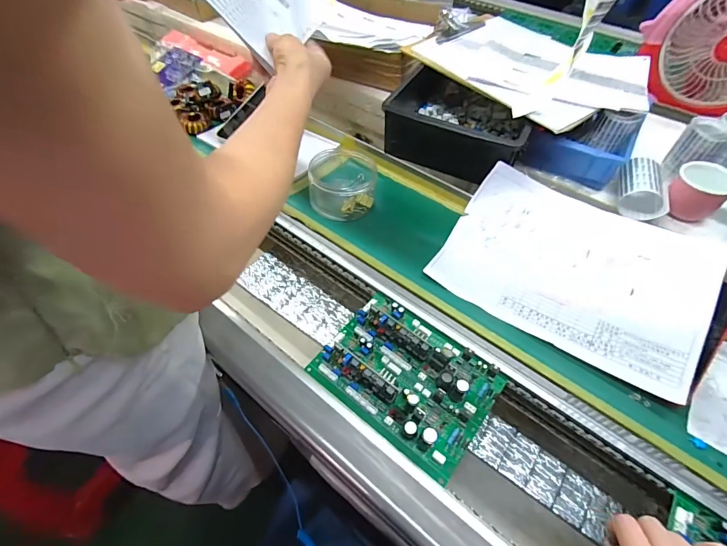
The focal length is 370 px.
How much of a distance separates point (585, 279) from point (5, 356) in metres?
0.55

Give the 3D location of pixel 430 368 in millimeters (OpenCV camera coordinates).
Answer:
(73, 104, 403)

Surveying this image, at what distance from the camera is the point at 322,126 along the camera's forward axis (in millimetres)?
615

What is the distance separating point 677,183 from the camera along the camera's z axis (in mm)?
480

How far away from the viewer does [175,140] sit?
0.15 metres

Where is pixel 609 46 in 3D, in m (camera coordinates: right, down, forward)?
(0.604, -0.555, 0.905)

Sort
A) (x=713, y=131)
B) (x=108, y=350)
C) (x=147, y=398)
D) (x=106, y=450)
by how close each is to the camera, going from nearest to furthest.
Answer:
(x=108, y=350) → (x=147, y=398) → (x=106, y=450) → (x=713, y=131)

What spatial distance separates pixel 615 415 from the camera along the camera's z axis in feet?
1.21

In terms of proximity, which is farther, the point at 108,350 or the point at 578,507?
the point at 578,507

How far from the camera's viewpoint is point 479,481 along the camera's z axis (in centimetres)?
42.7

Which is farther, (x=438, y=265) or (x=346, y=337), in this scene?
(x=438, y=265)

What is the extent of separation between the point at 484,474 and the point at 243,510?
807mm

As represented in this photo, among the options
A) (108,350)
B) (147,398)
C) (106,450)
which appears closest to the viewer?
(108,350)

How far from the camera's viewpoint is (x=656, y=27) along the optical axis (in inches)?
25.43

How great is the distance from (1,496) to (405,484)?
2.745 ft

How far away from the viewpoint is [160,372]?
1.171 feet

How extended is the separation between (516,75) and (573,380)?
16.54 inches

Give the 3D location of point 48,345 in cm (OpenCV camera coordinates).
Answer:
(-21.6, 5.0, 25.3)

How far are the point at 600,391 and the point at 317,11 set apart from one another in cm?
80.4

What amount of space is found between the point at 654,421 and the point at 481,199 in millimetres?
316

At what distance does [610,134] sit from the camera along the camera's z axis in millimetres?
516

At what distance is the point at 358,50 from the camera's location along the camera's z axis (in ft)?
1.99
